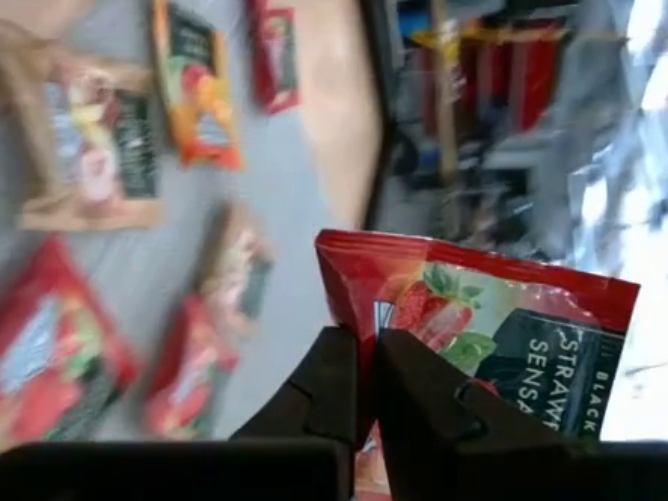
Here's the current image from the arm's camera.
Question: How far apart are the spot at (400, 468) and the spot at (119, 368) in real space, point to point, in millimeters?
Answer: 148

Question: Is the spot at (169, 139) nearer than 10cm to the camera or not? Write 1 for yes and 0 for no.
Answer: 0

